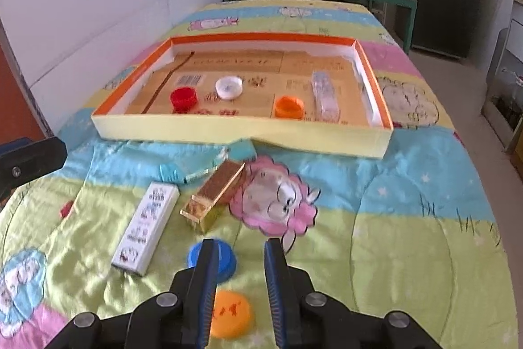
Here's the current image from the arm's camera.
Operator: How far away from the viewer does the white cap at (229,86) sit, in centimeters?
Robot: 30.9 centimeters
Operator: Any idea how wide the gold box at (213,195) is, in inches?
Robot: 0.9 inches
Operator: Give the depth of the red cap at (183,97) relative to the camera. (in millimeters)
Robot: 312 millimeters
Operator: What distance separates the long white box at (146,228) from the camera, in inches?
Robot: 7.5 inches
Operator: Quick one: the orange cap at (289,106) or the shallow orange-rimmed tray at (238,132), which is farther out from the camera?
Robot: the orange cap
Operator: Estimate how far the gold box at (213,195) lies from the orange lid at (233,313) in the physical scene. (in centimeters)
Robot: 8.6 centimeters
